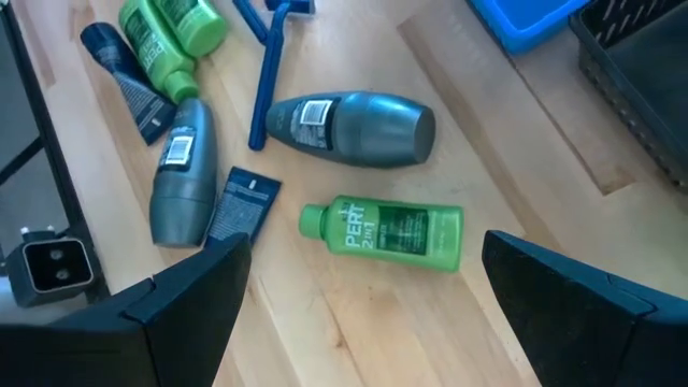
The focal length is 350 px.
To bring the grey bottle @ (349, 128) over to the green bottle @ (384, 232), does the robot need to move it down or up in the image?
down

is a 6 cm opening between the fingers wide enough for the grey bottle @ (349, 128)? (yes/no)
yes

